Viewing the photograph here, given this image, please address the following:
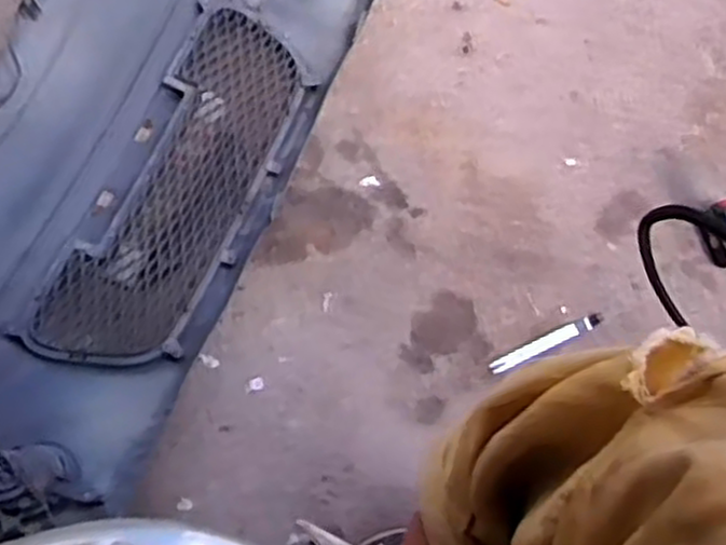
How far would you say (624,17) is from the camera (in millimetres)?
1897

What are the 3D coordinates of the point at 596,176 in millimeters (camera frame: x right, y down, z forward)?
(501, -206, 1740)

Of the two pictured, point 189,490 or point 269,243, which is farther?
point 269,243

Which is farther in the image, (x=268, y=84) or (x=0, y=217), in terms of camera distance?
(x=268, y=84)

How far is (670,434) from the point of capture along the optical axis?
0.812ft

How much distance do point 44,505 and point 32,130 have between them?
763mm

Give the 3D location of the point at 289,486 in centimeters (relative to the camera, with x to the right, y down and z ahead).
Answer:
(-13.4, 39.4, 153.4)

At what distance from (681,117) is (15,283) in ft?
4.75

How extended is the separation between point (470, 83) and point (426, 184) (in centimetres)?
27.4

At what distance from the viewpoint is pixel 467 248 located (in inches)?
66.91

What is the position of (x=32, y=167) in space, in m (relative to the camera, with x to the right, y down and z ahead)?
(-0.637, -0.203, 1.656)

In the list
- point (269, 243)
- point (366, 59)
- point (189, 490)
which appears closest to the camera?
point (189, 490)

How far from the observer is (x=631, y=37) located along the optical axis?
6.153 ft

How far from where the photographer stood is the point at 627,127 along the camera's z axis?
1.78 metres

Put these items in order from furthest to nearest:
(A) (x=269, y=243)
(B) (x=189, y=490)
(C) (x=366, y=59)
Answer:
(C) (x=366, y=59), (A) (x=269, y=243), (B) (x=189, y=490)

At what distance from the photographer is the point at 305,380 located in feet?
5.29

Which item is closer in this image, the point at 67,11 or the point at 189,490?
the point at 189,490

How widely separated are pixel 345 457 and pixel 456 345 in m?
0.31

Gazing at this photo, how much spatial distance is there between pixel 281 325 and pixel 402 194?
376mm

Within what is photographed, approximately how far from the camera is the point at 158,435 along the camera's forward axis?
1.48m

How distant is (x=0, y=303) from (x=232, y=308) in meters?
0.42

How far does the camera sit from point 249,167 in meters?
1.76

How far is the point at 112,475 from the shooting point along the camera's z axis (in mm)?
1443
